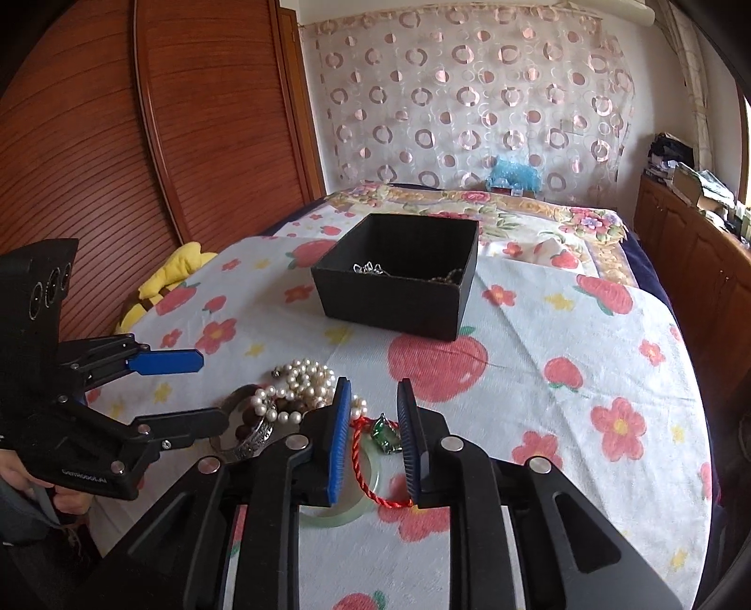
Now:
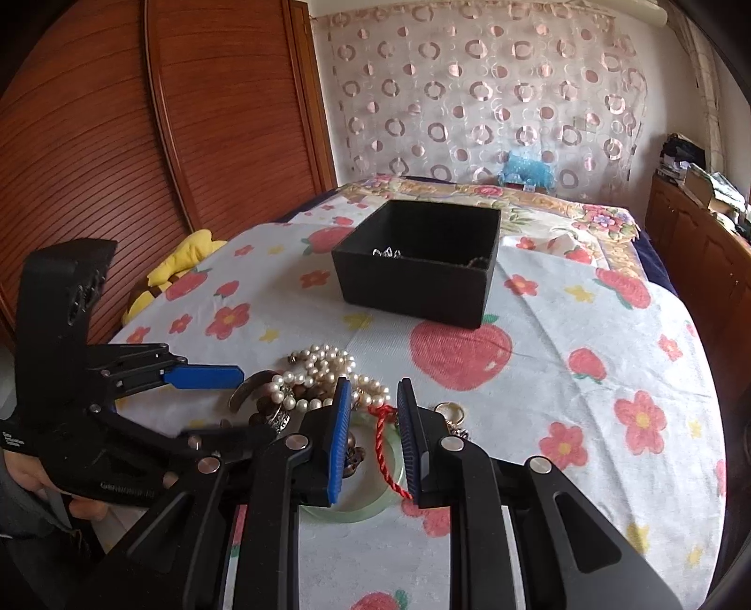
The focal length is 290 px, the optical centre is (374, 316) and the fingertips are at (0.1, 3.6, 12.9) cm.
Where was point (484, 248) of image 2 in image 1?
[461, 261]
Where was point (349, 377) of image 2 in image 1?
[329, 390]
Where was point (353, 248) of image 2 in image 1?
[333, 264]
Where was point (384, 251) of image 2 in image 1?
[365, 265]
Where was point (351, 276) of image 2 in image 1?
[331, 292]
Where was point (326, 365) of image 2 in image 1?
[307, 379]
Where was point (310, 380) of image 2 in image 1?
[291, 394]
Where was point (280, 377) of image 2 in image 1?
[263, 391]
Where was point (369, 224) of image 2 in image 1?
[349, 239]
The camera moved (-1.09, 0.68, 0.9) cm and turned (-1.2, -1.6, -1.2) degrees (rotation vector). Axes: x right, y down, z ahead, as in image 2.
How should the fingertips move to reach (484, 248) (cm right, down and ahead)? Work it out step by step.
Match in image 1: (461, 261)
Lens distortion: too large to triangulate
Estimated depth ≈ 28.6 cm
Right of the camera ≈ 11.7 cm
Down from the camera ≈ -7.2 cm
From the fingertips = (right, down, depth) - fingertips = (11.7, -7.2, 28.6) - (0.1, 3.6, 12.9) = (11.6, -10.8, 15.7) cm
Would closing now pinch that exact spot? no
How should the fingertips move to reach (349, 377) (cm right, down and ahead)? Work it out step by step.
Match in image 1: (329, 390)
Lens distortion: too large to triangulate
Estimated depth ≈ 19.3 cm
Right of the camera = (x - centre x) · depth / focal length = (349 - 374) · 19.3 / 290 = -1.7 cm
Down from the camera = (y - centre y) · depth / focal length = (377 - 316) · 19.3 / 290 = 4.1 cm
From the fingertips = (right, down, depth) - fingertips = (-1.7, 4.1, 19.3) - (0.1, 3.6, 12.9) = (-1.8, 0.5, 6.4) cm
Would closing now pinch that exact spot? no
